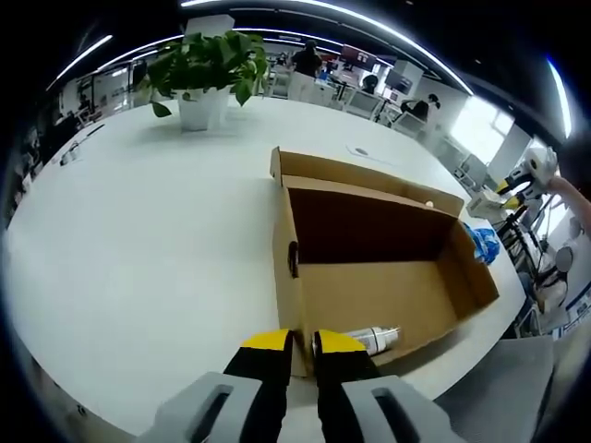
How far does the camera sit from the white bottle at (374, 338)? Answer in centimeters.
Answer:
about 16.4 cm
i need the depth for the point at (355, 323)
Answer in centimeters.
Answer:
about 19.8 cm
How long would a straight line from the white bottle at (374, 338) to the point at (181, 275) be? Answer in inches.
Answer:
about 8.5 in
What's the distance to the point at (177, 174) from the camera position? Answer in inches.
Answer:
about 11.2 in
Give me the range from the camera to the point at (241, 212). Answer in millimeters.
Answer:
about 263 mm
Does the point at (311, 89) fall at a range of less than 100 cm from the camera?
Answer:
no
